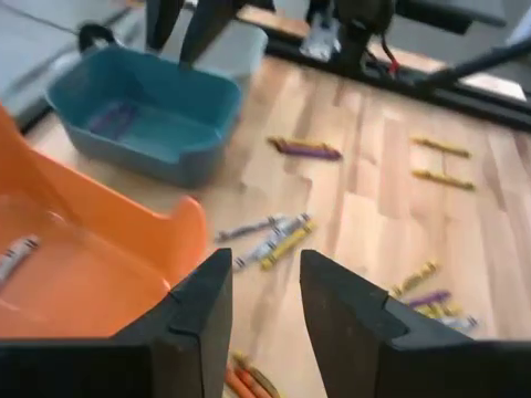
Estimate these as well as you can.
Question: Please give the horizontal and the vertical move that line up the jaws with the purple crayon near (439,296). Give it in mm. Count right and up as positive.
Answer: [207, -169]

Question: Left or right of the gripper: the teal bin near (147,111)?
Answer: left

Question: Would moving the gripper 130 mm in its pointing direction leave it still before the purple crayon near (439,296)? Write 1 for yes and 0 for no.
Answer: 1

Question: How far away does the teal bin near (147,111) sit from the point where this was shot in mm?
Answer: 506

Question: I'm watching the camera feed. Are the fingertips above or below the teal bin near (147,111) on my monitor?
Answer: below

